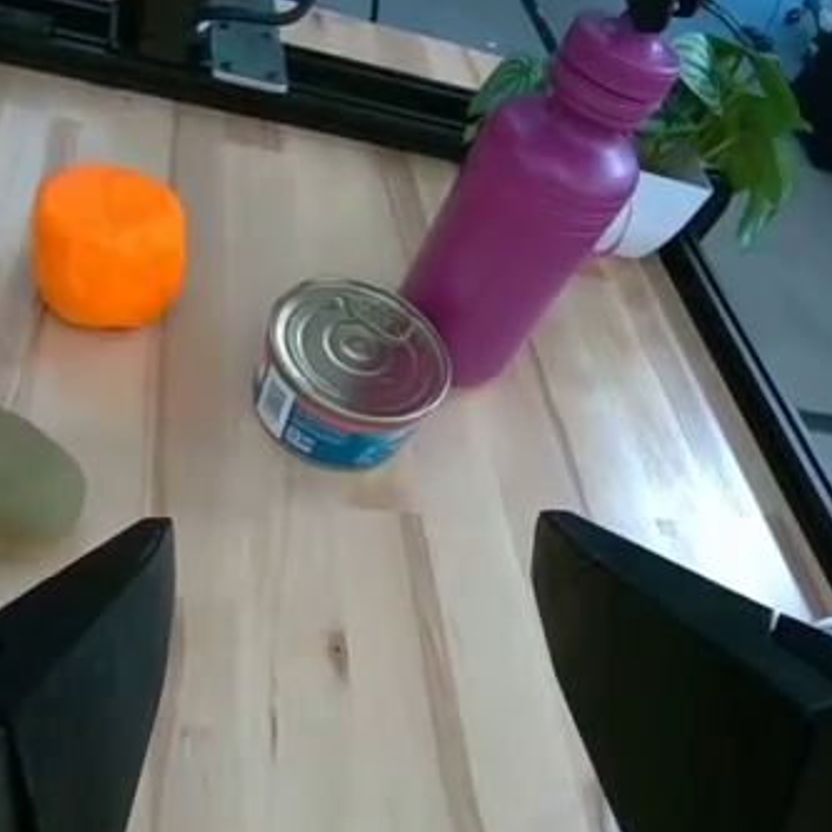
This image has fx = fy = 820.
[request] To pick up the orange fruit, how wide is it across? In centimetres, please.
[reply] 6.5
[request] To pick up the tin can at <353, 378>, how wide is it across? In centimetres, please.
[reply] 7.9
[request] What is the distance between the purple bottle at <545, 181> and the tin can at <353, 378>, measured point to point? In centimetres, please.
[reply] 11.4
